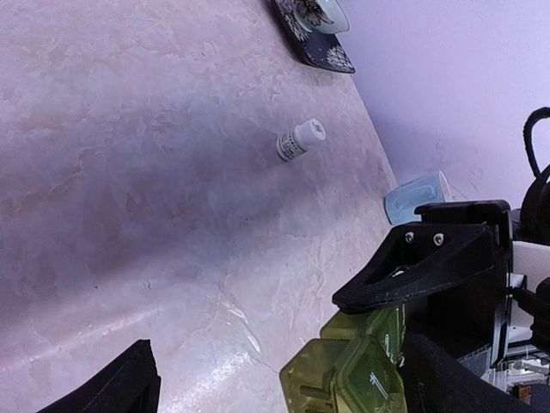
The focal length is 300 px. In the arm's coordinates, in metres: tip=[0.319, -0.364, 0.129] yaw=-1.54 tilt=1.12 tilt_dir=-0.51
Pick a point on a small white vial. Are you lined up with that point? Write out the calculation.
Small white vial: at (295, 142)
Spot straight below the gripper: (144, 342)
Error right in the image ≈ 0.123 m
Error up in the image ≈ 0.197 m
Image right, in the arm's axes = (cos(yaw), sin(yaw)) = (cos(-1.54), sin(-1.54)) = (0.031, -1.000)
Image up, in the arm's axes = (-sin(yaw), cos(yaw)) = (1.000, 0.031)
Move = error right × image right + error up × image up = 0.123 × (0.031, -1.000) + 0.197 × (1.000, 0.031) = (0.201, -0.117) m
Goal = tip + move = (0.319, -0.364) + (0.201, -0.117) = (0.520, -0.481) m
Length of the move = √(0.201² + (-0.117)²) = 0.233 m
Lined up (within 0.02 m)? 0.233 ≥ 0.02, so no
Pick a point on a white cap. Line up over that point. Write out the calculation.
White cap: at (310, 133)
Spot straight below the gripper: (144, 342)
Error right in the image ≈ 0.125 m
Error up in the image ≈ 0.199 m
Image right, in the arm's axes = (cos(yaw), sin(yaw)) = (cos(-1.54), sin(-1.54)) = (0.031, -1.000)
Image up, in the arm's axes = (-sin(yaw), cos(yaw)) = (1.000, 0.031)
Move = error right × image right + error up × image up = 0.125 × (0.031, -1.000) + 0.199 × (1.000, 0.031) = (0.203, -0.119) m
Goal = tip + move = (0.319, -0.364) + (0.203, -0.119) = (0.522, -0.483) m
Length of the move = √(0.203² + (-0.119)²) = 0.235 m
Lined up before moving (within 0.02 m)? 0.235 ≥ 0.02, so no
